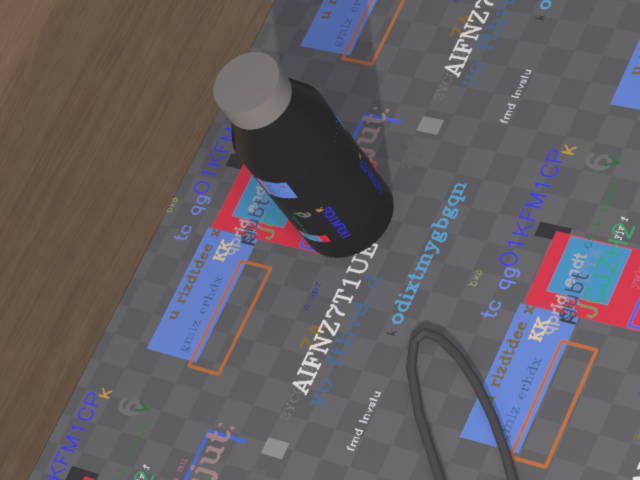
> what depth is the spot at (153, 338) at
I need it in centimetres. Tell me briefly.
That's 109.3 centimetres.
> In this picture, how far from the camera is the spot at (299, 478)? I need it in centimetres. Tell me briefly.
Roughly 102.4 centimetres.
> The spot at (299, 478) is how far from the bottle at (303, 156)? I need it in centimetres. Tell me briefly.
About 13.7 centimetres.
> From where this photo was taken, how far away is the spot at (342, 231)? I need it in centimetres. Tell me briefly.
About 105.6 centimetres from the camera.
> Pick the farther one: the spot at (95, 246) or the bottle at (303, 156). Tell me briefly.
Looks like the spot at (95, 246).
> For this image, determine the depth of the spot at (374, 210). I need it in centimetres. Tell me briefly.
That's 106.0 centimetres.
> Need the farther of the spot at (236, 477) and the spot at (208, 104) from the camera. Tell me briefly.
Probably the spot at (208, 104).
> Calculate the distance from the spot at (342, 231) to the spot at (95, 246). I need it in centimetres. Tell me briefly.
My estimate is 118.6 centimetres.
